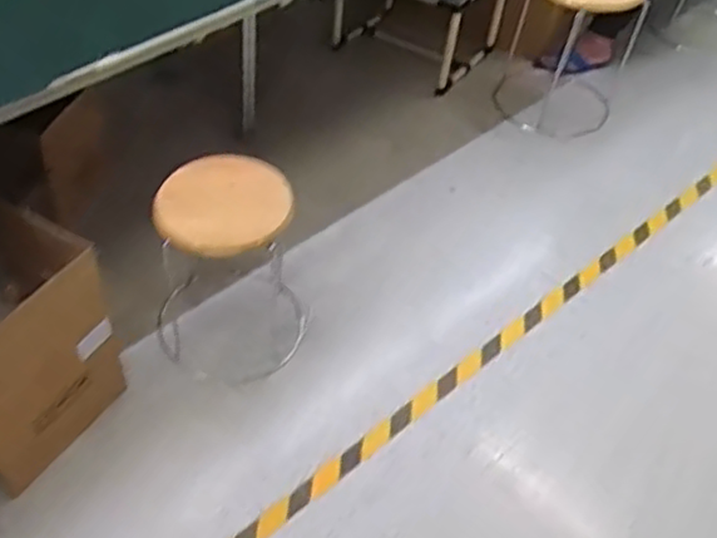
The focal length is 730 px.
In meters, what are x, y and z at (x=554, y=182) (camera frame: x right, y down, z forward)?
(0.629, -0.285, 2.577)

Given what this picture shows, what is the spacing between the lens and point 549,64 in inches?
109.91

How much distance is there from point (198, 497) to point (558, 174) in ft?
5.284

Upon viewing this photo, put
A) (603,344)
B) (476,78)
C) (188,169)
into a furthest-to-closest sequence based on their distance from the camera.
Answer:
(476,78) > (603,344) > (188,169)

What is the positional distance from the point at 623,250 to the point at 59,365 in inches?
62.38

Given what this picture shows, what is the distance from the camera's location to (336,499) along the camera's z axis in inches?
63.88

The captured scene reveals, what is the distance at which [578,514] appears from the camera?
1670mm

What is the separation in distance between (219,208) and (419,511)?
779 mm

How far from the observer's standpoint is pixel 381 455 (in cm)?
170.2

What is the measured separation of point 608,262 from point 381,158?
71.9cm

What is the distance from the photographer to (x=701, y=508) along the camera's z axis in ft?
5.900

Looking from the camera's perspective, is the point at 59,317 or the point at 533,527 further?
the point at 533,527

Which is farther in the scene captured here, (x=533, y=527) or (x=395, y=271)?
(x=395, y=271)

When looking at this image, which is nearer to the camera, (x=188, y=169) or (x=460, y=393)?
(x=188, y=169)

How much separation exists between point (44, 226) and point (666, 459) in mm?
1585

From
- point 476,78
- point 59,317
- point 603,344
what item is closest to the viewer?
point 59,317

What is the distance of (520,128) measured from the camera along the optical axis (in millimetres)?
2572

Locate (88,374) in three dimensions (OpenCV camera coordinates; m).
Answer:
(-0.606, 0.238, 1.571)

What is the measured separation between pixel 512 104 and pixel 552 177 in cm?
30.4

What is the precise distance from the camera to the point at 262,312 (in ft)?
6.313

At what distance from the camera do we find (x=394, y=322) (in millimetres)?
2046

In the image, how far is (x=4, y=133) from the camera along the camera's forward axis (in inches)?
57.36

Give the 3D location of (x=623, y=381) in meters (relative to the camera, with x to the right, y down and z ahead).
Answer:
(0.648, 0.284, 1.987)
